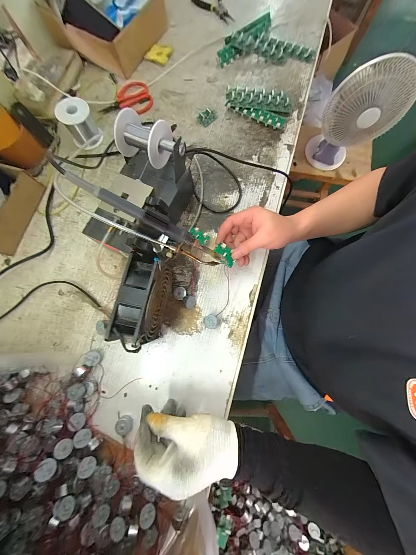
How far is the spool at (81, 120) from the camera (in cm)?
42.0
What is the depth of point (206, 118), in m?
0.436
